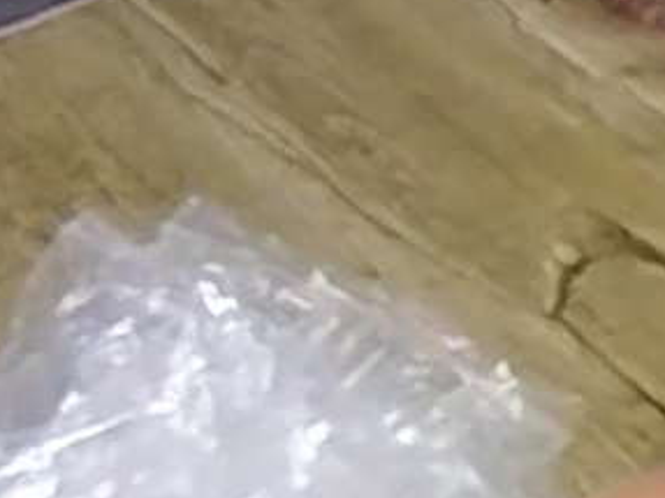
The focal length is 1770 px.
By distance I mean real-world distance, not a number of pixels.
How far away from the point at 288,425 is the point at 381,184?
0.134 m

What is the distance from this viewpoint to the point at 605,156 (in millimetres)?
672

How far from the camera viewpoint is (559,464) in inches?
21.77

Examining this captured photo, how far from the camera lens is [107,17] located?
71.8 centimetres

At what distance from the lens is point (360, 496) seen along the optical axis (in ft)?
1.708

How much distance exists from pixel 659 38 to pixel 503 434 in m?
0.237

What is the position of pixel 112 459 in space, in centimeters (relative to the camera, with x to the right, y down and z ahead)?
(-6.7, 6.4, 53.5)

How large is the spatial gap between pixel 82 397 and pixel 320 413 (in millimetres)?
75

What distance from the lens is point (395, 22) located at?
2.324 feet

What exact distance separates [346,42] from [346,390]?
198 millimetres

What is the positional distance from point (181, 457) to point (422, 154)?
17.6 centimetres

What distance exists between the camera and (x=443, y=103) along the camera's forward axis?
2.219 feet

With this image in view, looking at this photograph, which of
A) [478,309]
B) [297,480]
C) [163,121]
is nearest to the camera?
[297,480]

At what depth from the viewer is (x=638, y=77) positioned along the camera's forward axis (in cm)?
70.4

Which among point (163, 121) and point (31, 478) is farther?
point (163, 121)

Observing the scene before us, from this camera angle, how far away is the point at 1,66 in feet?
2.227

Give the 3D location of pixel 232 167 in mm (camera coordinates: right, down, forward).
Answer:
(-37, -30, 647)

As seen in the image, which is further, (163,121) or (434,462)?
(163,121)

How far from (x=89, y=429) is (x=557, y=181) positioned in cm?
21.1

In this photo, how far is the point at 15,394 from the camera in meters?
0.550

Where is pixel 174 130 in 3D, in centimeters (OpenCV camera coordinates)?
(-5.9, -4.5, 66.2)

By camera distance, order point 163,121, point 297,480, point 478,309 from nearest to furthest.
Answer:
1. point 297,480
2. point 478,309
3. point 163,121
